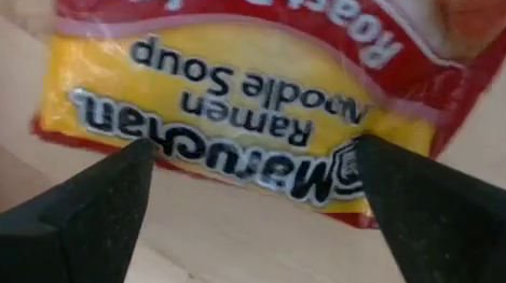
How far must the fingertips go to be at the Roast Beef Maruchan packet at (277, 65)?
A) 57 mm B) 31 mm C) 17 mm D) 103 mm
B

